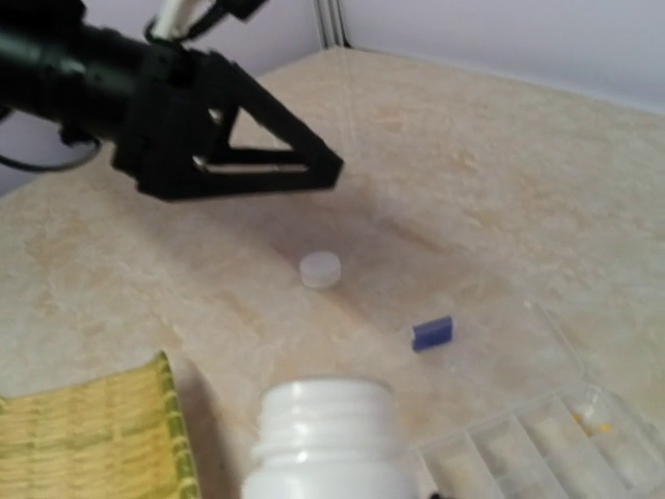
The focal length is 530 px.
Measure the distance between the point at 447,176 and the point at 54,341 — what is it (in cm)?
36.0

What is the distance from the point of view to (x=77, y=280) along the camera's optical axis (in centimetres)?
44.6

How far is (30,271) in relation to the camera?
474mm

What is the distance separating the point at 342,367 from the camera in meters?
0.32

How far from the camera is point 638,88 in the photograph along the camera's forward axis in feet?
1.78

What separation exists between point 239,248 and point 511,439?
0.873 ft

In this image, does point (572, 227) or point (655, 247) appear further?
point (572, 227)

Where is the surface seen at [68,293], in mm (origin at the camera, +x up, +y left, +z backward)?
(-38, 225, -431)

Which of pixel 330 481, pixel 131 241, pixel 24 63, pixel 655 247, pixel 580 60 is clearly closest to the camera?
pixel 330 481

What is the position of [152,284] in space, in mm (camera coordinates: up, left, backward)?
(-28, 142, -419)

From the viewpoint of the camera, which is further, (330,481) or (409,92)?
(409,92)

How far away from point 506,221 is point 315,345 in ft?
0.60

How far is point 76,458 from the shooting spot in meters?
0.27

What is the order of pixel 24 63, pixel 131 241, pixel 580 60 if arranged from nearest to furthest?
pixel 24 63 < pixel 131 241 < pixel 580 60

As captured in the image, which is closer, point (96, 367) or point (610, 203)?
point (96, 367)

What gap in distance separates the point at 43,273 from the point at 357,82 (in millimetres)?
476

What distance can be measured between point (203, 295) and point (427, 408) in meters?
0.20

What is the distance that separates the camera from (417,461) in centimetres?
25.6

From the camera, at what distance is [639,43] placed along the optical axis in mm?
515

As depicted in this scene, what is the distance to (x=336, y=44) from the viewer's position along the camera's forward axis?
94.1 centimetres

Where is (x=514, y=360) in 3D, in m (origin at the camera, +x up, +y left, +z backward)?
(-0.064, -0.109, -0.295)

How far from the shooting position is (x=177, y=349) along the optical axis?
0.35m

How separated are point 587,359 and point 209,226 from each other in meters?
0.33
